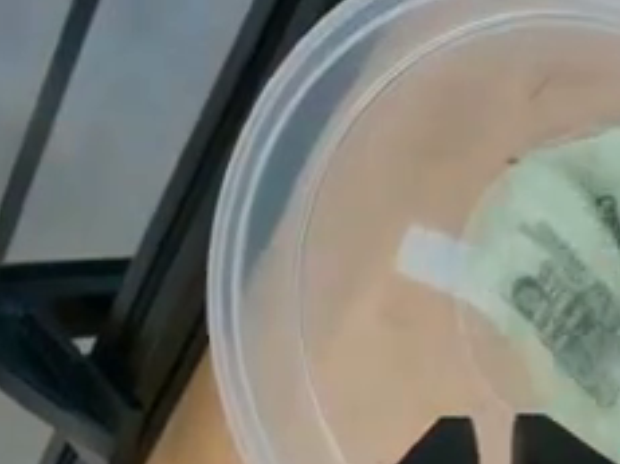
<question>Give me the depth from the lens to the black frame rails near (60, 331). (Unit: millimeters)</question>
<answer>257</answer>
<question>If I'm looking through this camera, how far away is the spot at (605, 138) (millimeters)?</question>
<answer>165</answer>
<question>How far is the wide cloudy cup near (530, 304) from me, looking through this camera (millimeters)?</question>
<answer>171</answer>
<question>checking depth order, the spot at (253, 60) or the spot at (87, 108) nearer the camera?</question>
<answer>spot at (253, 60)</answer>
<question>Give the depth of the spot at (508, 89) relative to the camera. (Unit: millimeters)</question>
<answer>188</answer>
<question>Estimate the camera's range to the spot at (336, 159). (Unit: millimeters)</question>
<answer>161</answer>
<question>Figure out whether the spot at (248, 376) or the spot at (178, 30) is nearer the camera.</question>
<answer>spot at (248, 376)</answer>
